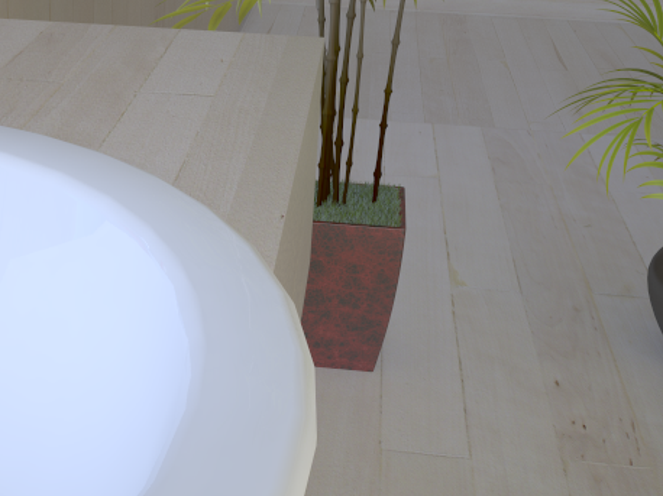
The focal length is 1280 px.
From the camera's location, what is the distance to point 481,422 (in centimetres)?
200

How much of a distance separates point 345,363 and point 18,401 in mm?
1578

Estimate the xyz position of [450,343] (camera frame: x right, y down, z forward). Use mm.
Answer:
(203, 164, 2251)

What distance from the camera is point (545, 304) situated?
7.98 ft

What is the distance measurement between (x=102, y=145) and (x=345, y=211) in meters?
1.40

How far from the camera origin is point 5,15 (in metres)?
1.95

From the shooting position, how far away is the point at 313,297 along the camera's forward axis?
206 cm

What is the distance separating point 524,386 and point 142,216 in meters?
1.65

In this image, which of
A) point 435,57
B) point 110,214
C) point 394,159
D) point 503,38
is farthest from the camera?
point 503,38

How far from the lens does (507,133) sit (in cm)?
345

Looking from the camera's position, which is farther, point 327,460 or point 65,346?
point 327,460

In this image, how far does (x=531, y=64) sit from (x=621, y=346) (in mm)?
3174

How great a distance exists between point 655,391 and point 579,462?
288 mm

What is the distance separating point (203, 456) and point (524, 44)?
5.44 meters

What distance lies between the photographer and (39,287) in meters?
0.58

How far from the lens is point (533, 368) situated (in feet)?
7.18

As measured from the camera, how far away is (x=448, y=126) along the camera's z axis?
3477mm

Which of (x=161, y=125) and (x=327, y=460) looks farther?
(x=327, y=460)

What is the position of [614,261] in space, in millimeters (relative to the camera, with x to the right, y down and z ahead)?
(563, 25, 2658)

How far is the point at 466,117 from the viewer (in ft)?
14.9

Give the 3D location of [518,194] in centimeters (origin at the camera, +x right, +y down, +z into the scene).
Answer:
(42, -12, 300)

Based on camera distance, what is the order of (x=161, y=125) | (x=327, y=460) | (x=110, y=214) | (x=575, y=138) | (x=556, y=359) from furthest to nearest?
(x=575, y=138) → (x=556, y=359) → (x=327, y=460) → (x=161, y=125) → (x=110, y=214)

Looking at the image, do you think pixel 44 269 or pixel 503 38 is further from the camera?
pixel 503 38
